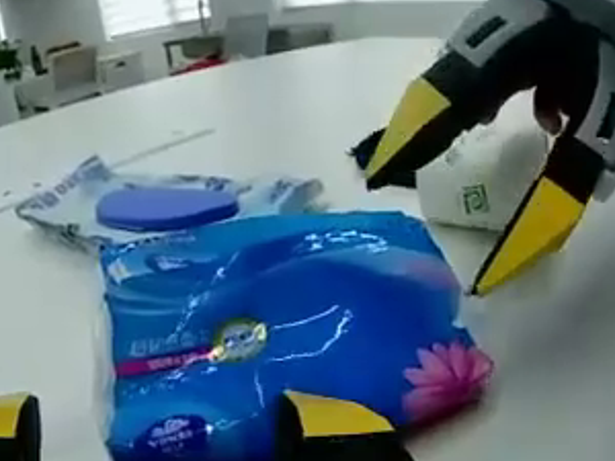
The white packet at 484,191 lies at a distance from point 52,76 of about 3163 mm.
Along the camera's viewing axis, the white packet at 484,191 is 242 mm out.
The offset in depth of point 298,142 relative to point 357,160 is 72 mm.
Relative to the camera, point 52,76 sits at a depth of 2555 mm.
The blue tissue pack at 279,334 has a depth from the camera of 142 mm.
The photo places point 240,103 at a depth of 657 mm.
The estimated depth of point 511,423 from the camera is 142 mm.
